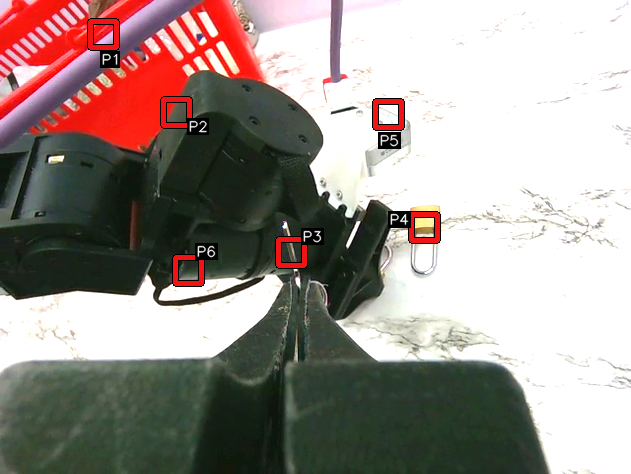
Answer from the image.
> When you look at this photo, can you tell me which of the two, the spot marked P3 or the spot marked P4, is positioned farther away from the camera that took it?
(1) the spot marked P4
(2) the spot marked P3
(1) the spot marked P4
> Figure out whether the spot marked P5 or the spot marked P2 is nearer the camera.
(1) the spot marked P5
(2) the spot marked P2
(2) the spot marked P2
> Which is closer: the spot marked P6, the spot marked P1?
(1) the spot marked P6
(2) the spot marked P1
(1) the spot marked P6
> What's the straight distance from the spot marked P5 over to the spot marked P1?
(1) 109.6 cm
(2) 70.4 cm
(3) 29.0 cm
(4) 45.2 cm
(3) 29.0 cm
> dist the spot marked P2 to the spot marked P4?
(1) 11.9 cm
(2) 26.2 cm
(2) 26.2 cm
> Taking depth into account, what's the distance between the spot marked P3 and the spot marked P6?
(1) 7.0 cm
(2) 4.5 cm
(1) 7.0 cm
